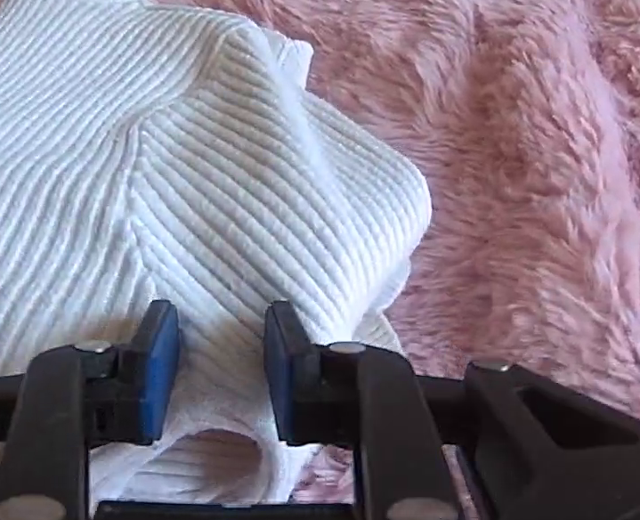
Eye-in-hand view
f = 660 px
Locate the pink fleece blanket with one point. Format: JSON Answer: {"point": [624, 56]}
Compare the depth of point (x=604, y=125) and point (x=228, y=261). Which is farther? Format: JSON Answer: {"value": "point (x=604, y=125)"}
